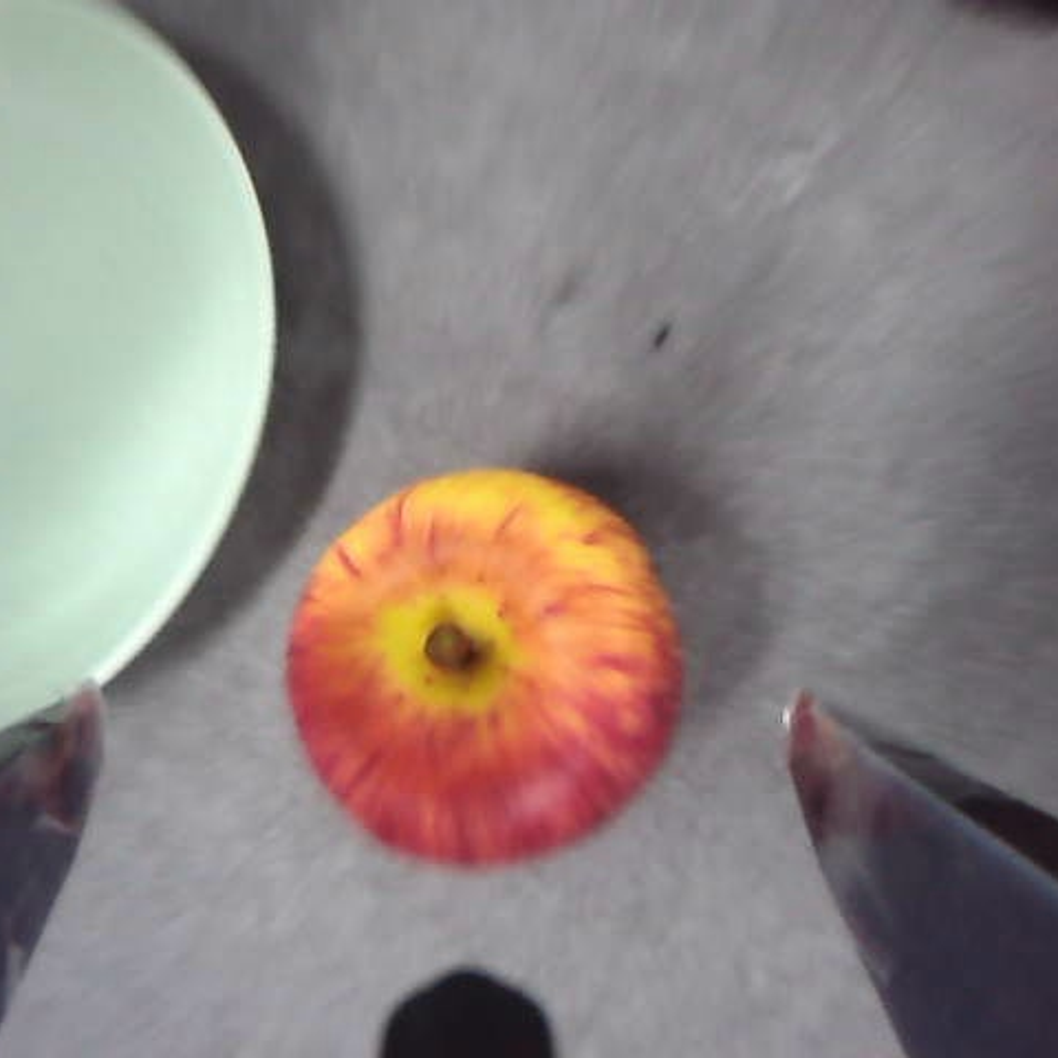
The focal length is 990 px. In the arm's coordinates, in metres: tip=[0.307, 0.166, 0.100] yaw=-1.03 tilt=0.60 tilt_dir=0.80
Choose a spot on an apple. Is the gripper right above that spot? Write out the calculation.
Apple: pixel (483, 660)
Going straight down, the gripper lands at: (476, 720)
Gap right in the picture ≈ 0.000 m
Gap up in the picture ≈ 0.010 m
Picture right, in the arm's axes = (cos(yaw), sin(yaw)) = (cos(-1.03), sin(-1.03)) = (0.515, -0.857)
Picture up, in the arm's axes = (-sin(yaw), cos(yaw)) = (0.857, 0.515)
Move = gap right × picture right + gap up × picture up = 0.000 × (0.515, -0.857) + 0.010 × (0.857, 0.515) = (0.009, 0.005) m
Goal = tip + move = (0.307, 0.166) + (0.009, 0.005) = (0.316, 0.171) m
Distance to move = √(0.009² + 0.005²) = 0.010 m
Lined up (within 0.02 m)? 0.010 < 0.02, so yes
